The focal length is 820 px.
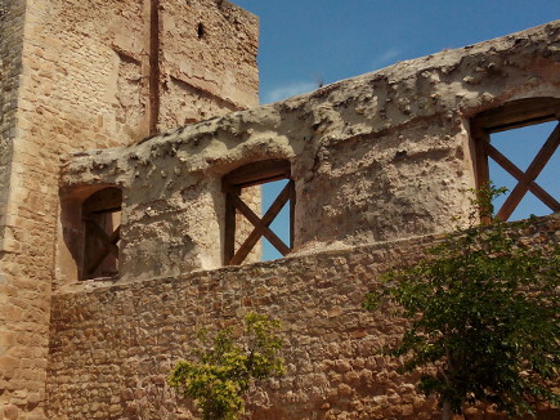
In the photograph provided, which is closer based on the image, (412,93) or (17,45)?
(412,93)

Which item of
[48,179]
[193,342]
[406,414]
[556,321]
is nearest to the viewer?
[556,321]

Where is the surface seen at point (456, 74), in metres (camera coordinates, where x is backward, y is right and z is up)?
(-9.18, 1.97, 1.52)

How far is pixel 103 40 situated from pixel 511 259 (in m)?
9.00

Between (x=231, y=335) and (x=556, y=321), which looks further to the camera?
(x=231, y=335)

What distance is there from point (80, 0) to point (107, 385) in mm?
6410

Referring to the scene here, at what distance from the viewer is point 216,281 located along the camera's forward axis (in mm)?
10495

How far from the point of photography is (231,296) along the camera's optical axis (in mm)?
10283

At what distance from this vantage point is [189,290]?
10748 millimetres

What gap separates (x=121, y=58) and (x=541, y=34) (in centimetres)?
778

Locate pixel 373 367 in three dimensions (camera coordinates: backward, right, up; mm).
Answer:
(-8817, 1008, -1691)

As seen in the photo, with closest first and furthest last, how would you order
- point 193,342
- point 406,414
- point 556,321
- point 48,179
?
1. point 556,321
2. point 406,414
3. point 193,342
4. point 48,179

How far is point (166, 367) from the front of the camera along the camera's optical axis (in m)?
10.7

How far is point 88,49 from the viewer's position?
1359cm

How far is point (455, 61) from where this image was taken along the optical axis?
9.21 m

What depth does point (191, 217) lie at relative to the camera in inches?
443

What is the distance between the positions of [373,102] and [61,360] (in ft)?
19.4

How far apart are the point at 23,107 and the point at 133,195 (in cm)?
219

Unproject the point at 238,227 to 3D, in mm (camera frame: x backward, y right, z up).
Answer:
(-15235, -762, -321)

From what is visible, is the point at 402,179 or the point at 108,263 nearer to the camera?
the point at 402,179

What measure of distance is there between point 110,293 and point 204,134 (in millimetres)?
2601

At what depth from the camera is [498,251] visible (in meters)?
7.34

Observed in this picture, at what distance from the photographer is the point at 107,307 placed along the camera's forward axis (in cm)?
1156
